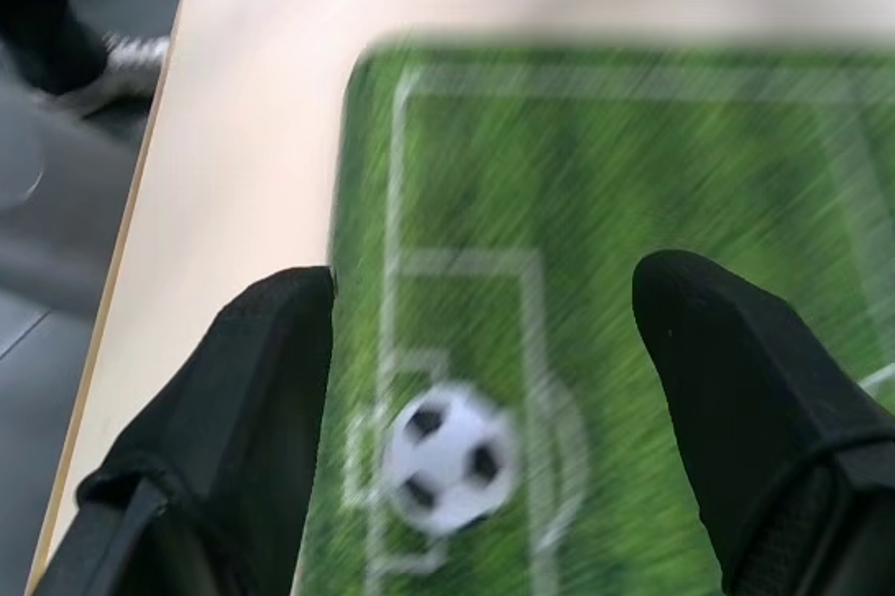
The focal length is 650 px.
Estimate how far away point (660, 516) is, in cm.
12.3
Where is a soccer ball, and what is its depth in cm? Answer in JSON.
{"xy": [450, 444], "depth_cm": 12.9}
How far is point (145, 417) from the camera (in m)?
0.06
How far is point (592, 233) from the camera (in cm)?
14.8
